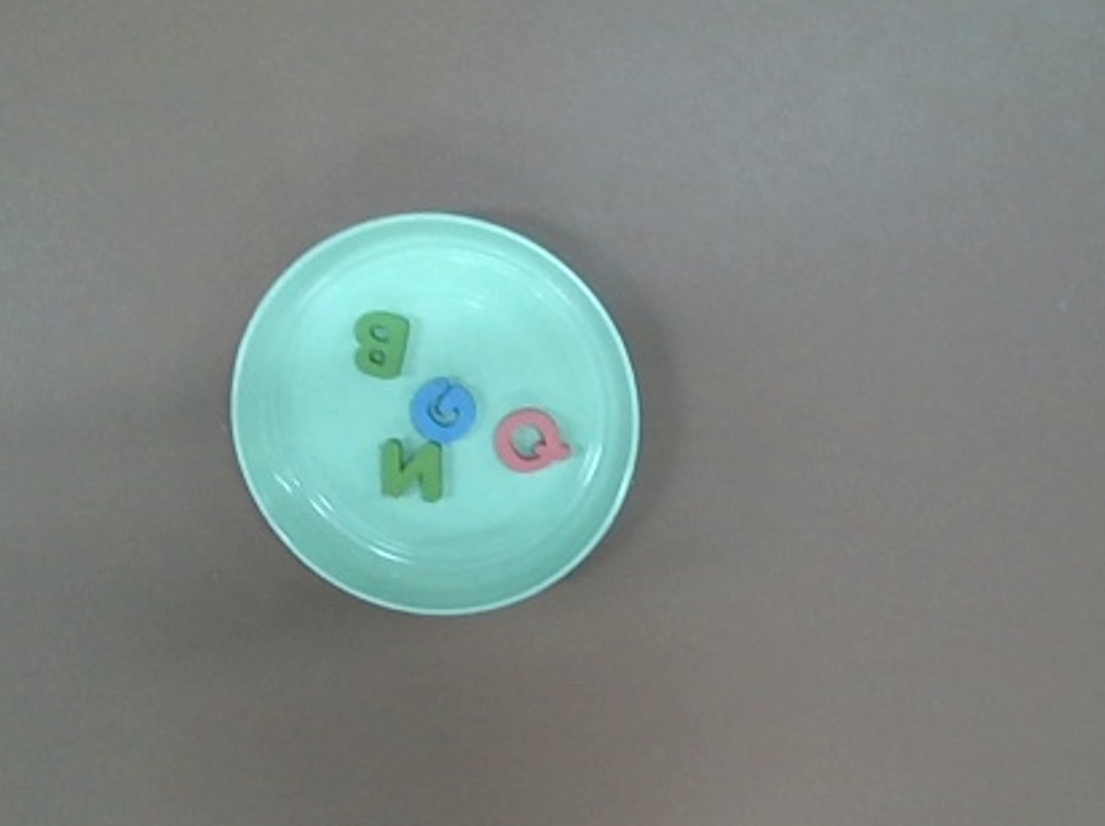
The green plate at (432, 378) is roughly 198 millimetres across.
